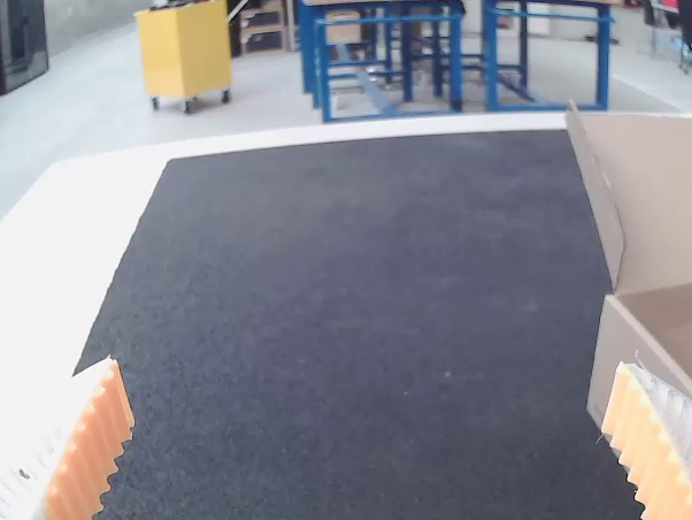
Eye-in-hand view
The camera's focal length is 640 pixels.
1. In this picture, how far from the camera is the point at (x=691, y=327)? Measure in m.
0.368 m or so.
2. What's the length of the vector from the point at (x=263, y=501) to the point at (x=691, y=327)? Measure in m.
It's about 0.296 m.
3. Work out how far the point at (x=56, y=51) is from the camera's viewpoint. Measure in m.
That's 6.438 m.
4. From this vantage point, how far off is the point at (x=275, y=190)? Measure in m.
Roughly 0.789 m.
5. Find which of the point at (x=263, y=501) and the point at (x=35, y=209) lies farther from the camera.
Probably the point at (x=35, y=209).
